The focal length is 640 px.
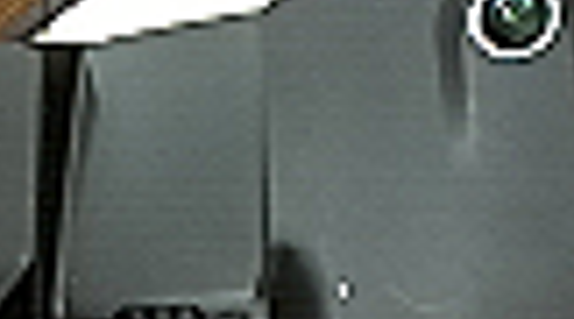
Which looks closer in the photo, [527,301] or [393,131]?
[527,301]

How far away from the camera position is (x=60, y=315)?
490 mm

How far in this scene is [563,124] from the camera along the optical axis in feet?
1.318

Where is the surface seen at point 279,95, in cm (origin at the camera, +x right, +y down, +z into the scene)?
(-0.5, -4.5, 45.8)

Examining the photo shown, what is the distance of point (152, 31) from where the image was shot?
21.91 inches

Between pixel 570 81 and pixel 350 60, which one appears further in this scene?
pixel 350 60

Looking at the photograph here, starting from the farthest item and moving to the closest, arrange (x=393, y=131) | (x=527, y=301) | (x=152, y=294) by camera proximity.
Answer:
1. (x=152, y=294)
2. (x=393, y=131)
3. (x=527, y=301)

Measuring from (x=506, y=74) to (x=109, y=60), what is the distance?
0.328 metres

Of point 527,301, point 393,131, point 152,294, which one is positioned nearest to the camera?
point 527,301

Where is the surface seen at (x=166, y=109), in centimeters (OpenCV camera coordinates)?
(-9.8, -4.0, 52.7)

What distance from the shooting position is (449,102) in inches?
16.68

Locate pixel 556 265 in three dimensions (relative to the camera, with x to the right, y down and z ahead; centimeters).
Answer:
(16.3, 6.5, 38.5)

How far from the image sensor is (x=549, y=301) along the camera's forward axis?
1.250 ft

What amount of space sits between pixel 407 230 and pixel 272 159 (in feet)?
0.343

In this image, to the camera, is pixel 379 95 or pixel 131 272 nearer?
pixel 379 95

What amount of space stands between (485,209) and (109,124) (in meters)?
0.311

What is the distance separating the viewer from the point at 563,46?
1.346ft

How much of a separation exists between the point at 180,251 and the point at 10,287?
0.439 ft

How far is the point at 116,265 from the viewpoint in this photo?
19.51 inches

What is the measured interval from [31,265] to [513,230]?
35.0cm

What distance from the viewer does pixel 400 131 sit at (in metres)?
0.429

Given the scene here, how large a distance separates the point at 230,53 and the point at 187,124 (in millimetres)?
67

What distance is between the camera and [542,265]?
387 millimetres
